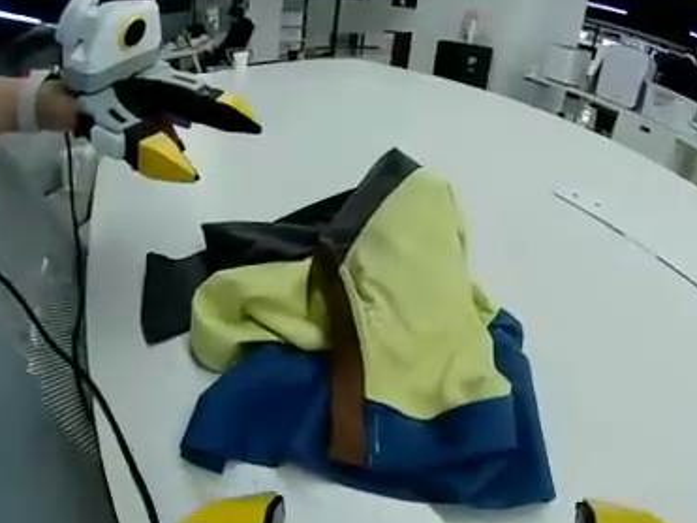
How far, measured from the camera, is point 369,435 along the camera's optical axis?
187 mm

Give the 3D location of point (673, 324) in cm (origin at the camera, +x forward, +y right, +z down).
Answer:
(27.5, 30.0, 5.0)

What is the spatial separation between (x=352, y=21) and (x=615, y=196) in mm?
6140

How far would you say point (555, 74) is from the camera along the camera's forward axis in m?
2.18

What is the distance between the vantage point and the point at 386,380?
0.695 ft

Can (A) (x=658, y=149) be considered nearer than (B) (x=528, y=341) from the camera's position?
No

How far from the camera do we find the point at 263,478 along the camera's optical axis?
17.9cm

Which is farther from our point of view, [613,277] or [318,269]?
[613,277]

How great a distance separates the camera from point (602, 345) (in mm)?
256

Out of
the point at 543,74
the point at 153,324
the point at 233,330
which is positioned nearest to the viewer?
the point at 233,330

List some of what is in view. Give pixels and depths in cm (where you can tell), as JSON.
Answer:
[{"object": "black cable", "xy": [83, 362]}, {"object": "garment", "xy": [367, 332], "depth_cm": 22.5}]

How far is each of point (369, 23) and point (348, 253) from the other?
6350 millimetres

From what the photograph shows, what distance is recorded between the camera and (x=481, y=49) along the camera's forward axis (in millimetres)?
2362

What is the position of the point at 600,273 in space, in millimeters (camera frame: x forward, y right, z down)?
(339, 249, 6)

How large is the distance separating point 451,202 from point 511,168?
1.213 feet

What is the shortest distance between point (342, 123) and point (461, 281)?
1.819ft

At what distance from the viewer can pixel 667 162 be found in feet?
5.42

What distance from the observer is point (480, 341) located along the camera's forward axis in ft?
0.74
